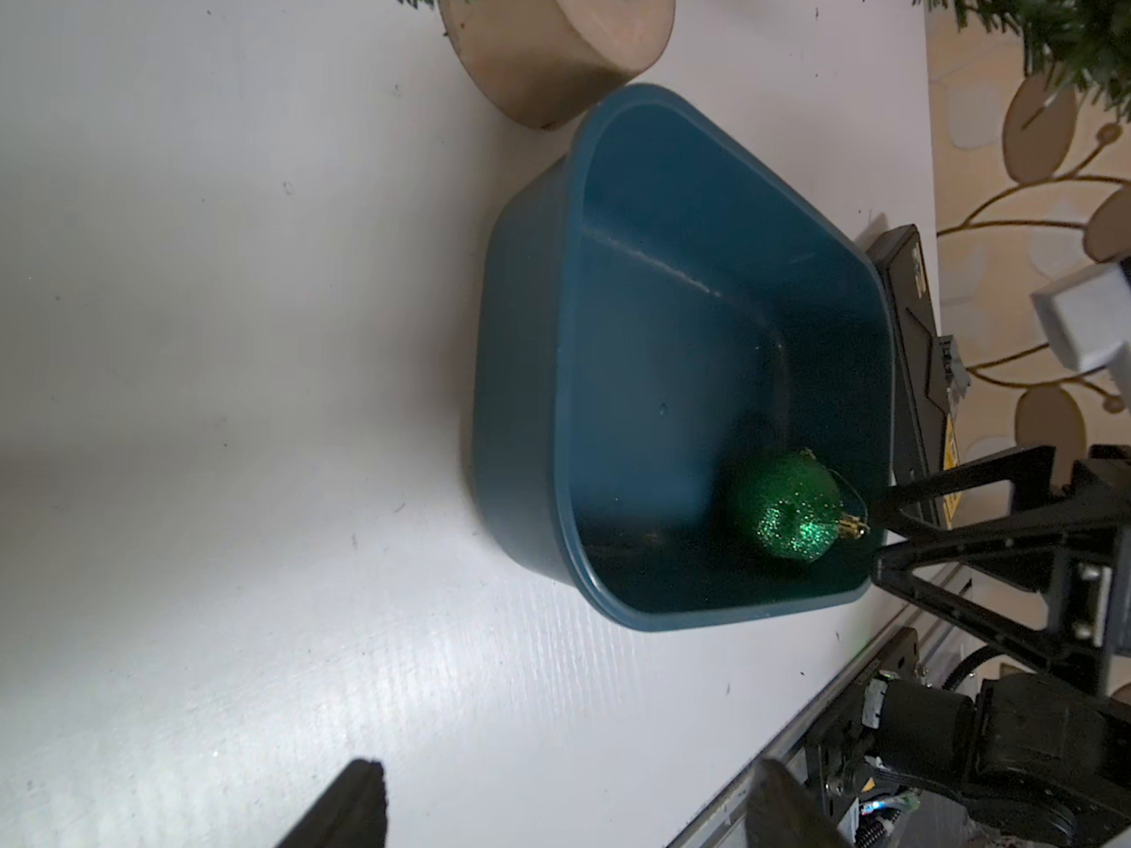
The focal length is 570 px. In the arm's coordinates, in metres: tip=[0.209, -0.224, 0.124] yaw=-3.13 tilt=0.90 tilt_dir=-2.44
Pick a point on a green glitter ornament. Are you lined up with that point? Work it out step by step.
Green glitter ornament: pixel (789, 515)
Going straight down, the gripper lands at: (317, 658)
Gap right in the picture: about 0.202 m
Gap up in the picture: about 0.038 m
Picture right, in the arm's axes = (cos(yaw), sin(yaw)) = (cos(-3.13), sin(-3.13)) = (-1.000, -0.012)
Picture up, in the arm's axes = (-sin(yaw), cos(yaw)) = (0.012, -1.000)
Move = gap right * picture right + gap up * picture up = 0.202 * (-1.000, -0.012) + 0.038 * (0.012, -1.000) = (-0.202, -0.040) m
Goal = tip + move = (0.209, -0.224) + (-0.202, -0.040) = (0.007, -0.264) m
Length of the move = sqrt((-0.202)^2 + (-0.040)^2) = 0.206 m
Lined up (within 0.02 m)? 0.206 >= 0.02, so no
